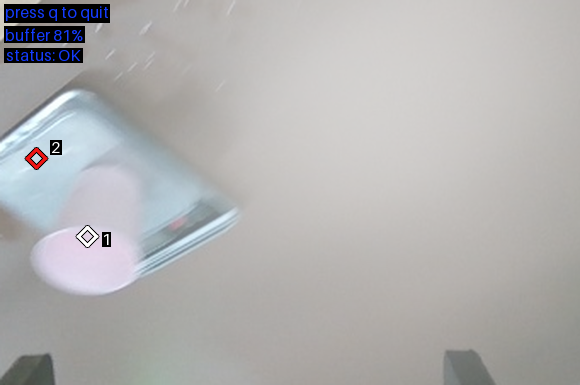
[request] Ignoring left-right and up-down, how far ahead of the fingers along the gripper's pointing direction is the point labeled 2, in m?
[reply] around 0.391 metres
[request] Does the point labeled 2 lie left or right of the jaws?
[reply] left
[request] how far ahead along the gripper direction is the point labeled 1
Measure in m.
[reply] around 0.318 metres
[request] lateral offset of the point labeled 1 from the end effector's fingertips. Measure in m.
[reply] 0.139 metres to the left
